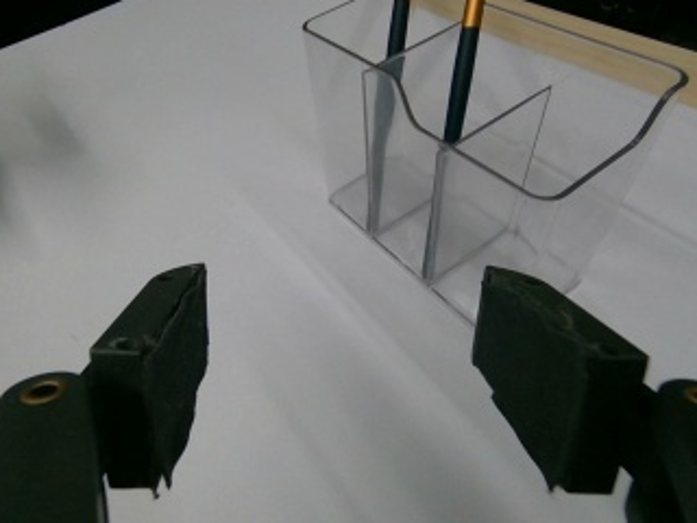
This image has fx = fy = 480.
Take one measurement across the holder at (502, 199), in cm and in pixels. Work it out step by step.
Real span ~ 13.2 cm
Edges: (315, 107), (617, 209)
Span in pixels = sqrt((617 - 315)**2 + (209 - 107)**2) = 319 px
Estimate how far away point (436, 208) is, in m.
0.18
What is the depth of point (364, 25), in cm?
21.7
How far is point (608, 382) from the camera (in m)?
0.07
